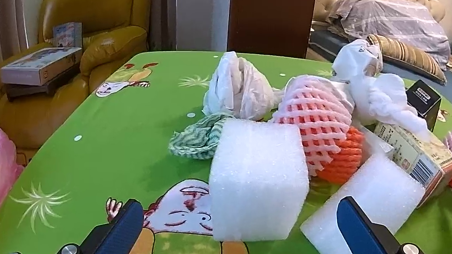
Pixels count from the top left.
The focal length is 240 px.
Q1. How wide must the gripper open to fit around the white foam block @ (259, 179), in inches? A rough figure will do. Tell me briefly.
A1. For the white foam block @ (259, 179), the width is 2 in.

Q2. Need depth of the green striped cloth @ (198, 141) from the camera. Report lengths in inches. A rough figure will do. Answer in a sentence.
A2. Along the camera's viewing axis, the green striped cloth @ (198, 141) is 8 in out.

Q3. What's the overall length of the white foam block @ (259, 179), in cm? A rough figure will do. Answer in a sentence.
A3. Judging from the image, the white foam block @ (259, 179) is about 8 cm long.

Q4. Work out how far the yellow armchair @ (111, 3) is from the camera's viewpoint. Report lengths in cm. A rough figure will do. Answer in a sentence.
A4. The yellow armchair @ (111, 3) has a depth from the camera of 109 cm.

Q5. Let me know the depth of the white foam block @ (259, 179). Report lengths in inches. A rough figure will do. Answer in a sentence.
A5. From the viewpoint of this photo, the white foam block @ (259, 179) is 5 in away.

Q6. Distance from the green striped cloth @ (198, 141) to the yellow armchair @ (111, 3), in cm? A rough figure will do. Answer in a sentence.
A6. Measured in 3D, the distance from the yellow armchair @ (111, 3) to the green striped cloth @ (198, 141) is 141 cm.

